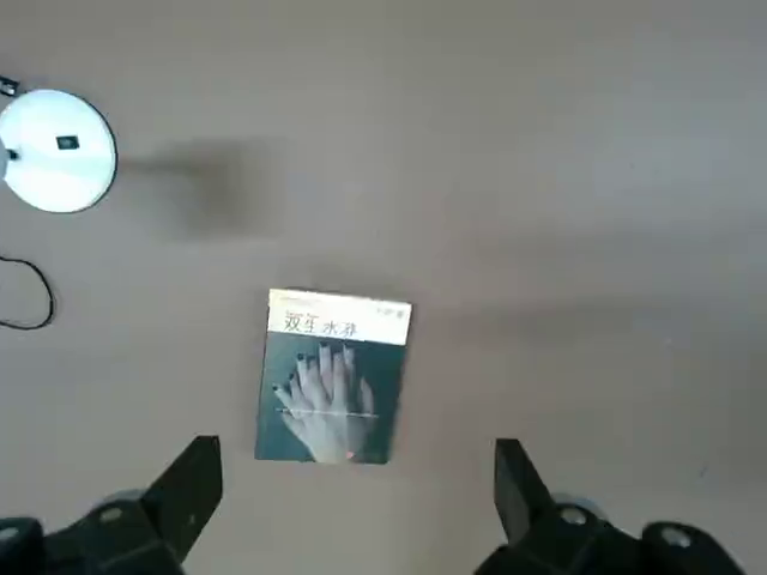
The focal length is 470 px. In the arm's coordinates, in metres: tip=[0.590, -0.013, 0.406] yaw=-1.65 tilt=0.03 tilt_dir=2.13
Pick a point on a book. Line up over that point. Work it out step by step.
Book: pixel (333, 347)
Going straight down, the gripper lands at: (391, 287)
Error right in the picture ≈ -0.068 m
Error up in the picture ≈ -0.069 m
Picture right, in the arm's axes = (cos(yaw), sin(yaw)) = (cos(-1.65), sin(-1.65)) = (-0.079, -0.997)
Picture up, in the arm's axes = (-sin(yaw), cos(yaw)) = (0.997, -0.079)
Move = error right · picture right + error up · picture up = -0.068 · (-0.079, -0.997) + (-0.069) · (0.997, -0.079) = (-0.063, 0.073) m
Goal = tip + move = (0.590, -0.013) + (-0.063, 0.073) = (0.527, 0.060) m
Length of the move = √((-0.063)² + 0.073²) = 0.096 m
Lined up before moving (within 0.02 m)? 0.096 ≥ 0.02, so no
